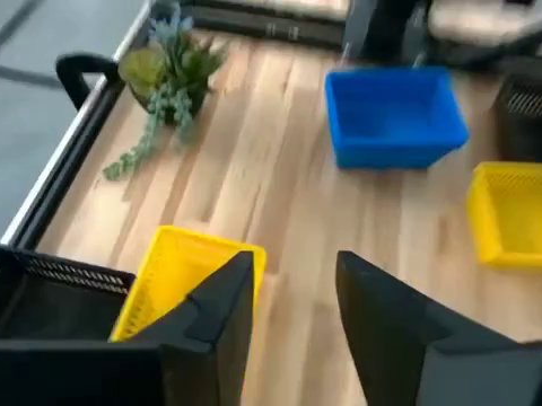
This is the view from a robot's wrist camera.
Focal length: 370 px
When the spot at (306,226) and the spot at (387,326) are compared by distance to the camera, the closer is the spot at (387,326).
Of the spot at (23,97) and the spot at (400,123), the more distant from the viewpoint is the spot at (23,97).
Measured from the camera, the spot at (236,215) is 0.435 m away.
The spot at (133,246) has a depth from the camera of 0.411 m.
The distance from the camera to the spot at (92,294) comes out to 0.382 m.
